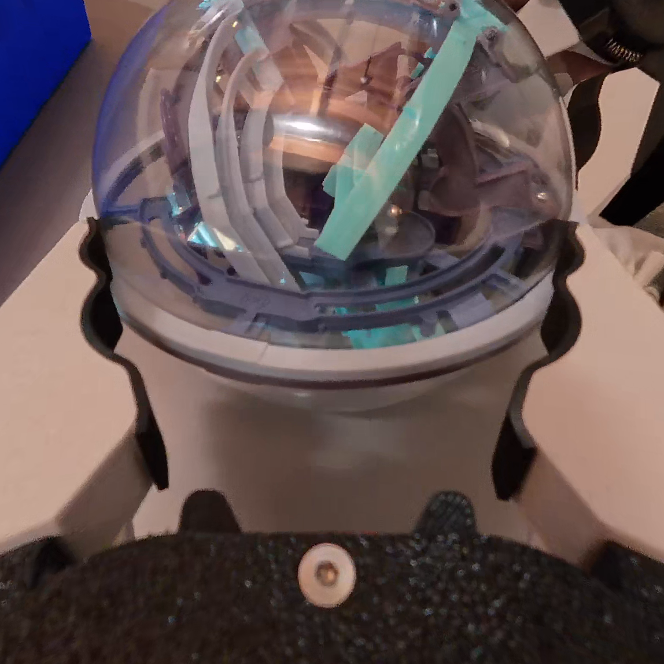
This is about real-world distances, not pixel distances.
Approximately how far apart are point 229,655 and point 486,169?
0.10 meters

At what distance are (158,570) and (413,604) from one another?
2.7cm

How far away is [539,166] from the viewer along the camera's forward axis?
11.2 centimetres

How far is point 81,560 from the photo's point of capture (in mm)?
68

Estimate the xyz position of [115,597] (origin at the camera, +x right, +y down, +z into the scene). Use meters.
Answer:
(-0.022, 0.026, 0.054)

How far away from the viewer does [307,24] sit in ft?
0.34

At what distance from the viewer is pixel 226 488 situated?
212 mm

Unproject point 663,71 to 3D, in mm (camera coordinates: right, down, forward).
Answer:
(136, -108, 175)

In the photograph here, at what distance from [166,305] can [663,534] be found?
0.325 ft

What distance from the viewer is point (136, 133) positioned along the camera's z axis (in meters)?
0.11

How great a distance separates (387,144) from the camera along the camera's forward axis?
0.10 meters

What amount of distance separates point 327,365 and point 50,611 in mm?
65

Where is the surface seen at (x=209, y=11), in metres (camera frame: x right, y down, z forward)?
(-0.031, -0.083, 0.107)

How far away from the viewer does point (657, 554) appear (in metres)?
0.06

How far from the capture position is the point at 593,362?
0.08 metres

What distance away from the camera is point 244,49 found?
0.10m
